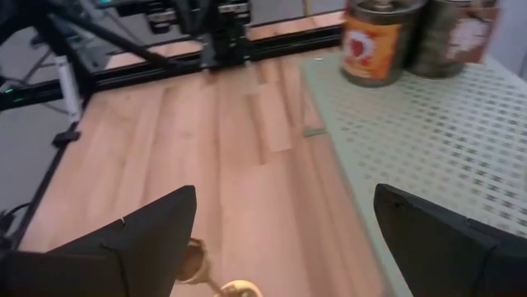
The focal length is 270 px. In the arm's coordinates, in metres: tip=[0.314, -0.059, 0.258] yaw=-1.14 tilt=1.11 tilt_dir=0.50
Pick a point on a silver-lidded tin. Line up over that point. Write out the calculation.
Silver-lidded tin: at (380, 21)
Going straight down, the gripper lands: below the picture
Gap right in the picture ~ 0.106 m
Gap up in the picture ~ 0.221 m
Picture right, in the arm's axes = (cos(yaw), sin(yaw)) = (cos(-1.14), sin(-1.14)) = (0.418, -0.909)
Picture up, in the arm's axes = (-sin(yaw), cos(yaw)) = (0.909, 0.418)
Move = gap right * picture right + gap up * picture up = 0.106 * (0.418, -0.909) + 0.221 * (0.909, 0.418) = (0.245, -0.004) m
Target = tip + move = (0.314, -0.059) + (0.245, -0.004) = (0.559, -0.063) m
Distance to move = sqrt(0.245**2 + (-0.004)**2) = 0.245 m
Lined up before moving (within 0.02 m)? 0.245 >= 0.02, so no
